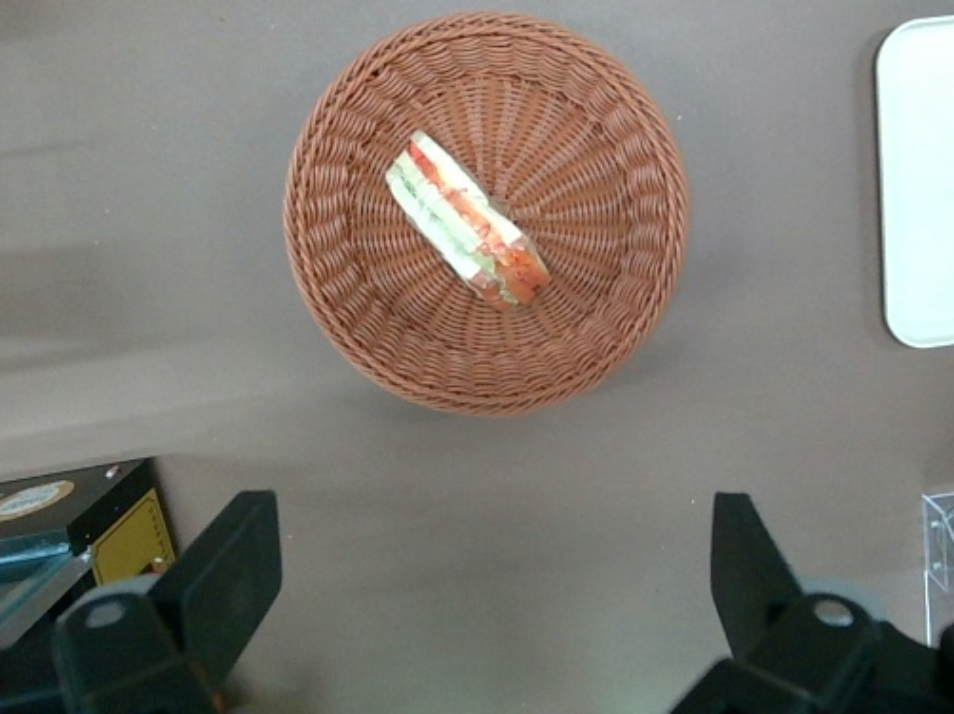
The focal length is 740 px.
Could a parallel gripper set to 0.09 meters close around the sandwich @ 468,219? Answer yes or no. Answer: yes
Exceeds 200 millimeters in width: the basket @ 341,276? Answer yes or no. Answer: yes
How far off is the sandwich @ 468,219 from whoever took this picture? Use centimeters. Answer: approx. 48.1 centimeters
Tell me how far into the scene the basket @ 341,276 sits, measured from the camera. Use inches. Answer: approx. 22.1 inches
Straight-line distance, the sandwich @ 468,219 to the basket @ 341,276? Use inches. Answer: approx. 5.5 inches
